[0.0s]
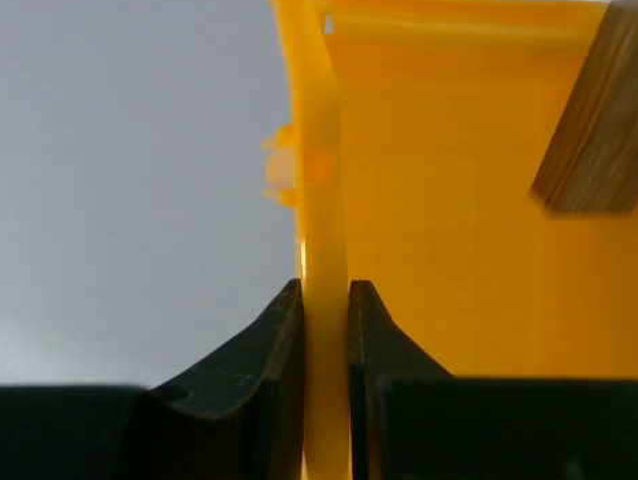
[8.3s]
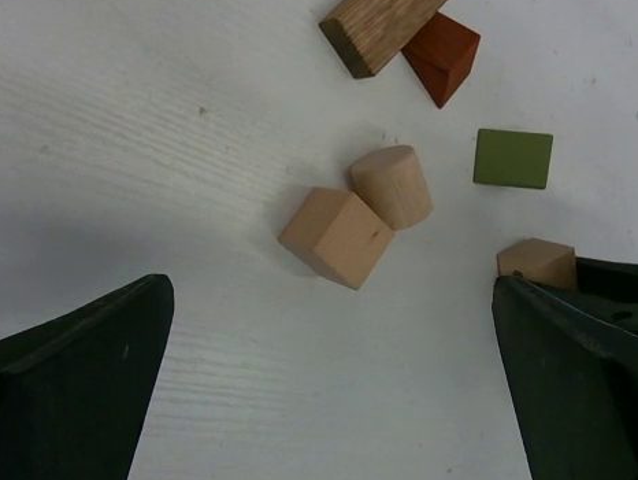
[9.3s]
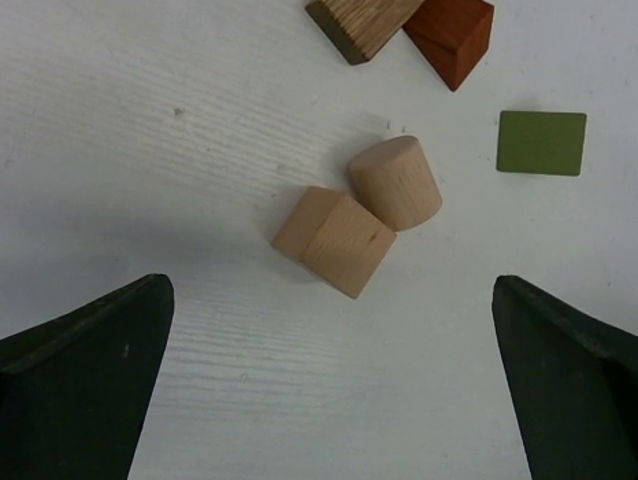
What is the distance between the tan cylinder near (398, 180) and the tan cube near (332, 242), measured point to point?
0.036 m or so.

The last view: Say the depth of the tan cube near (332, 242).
That's 0.190 m.

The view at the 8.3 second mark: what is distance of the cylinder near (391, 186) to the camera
About 0.221 m from the camera.

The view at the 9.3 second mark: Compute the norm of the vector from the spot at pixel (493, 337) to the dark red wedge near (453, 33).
I get 0.149 m.

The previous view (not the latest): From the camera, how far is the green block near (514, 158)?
I'd estimate 0.272 m.

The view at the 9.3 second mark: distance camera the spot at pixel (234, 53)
Approximately 0.193 m.

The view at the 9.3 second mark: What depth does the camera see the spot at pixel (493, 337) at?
It's 0.267 m away.

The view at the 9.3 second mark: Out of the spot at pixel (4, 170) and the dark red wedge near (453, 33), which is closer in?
The spot at pixel (4, 170) is in front.

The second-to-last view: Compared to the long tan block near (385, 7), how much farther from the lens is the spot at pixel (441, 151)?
0.046 m behind.

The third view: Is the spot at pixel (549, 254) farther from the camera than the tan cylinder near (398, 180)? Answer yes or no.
Yes

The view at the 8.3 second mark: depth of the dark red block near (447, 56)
The depth is 0.238 m.

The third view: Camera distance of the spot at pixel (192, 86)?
Somewhere near 0.189 m.

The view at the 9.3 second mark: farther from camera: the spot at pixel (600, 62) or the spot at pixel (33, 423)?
I'd go with the spot at pixel (600, 62).

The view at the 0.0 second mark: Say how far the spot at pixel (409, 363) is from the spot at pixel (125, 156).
Best guess: 0.530 m.

